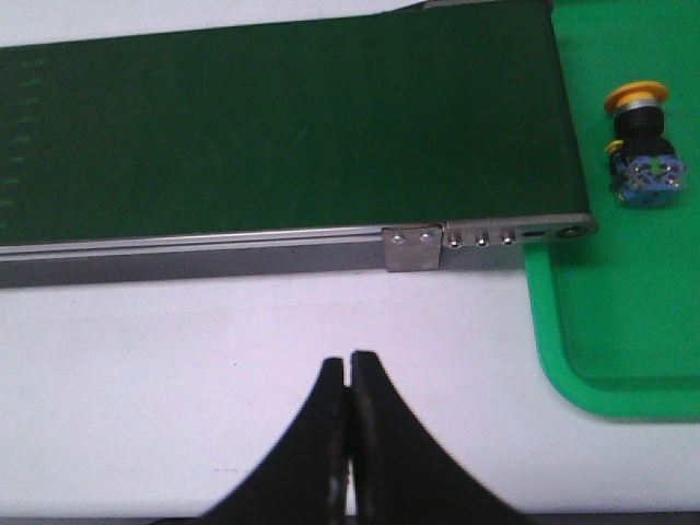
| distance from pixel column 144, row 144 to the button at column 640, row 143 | 12 inches |
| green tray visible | yes |
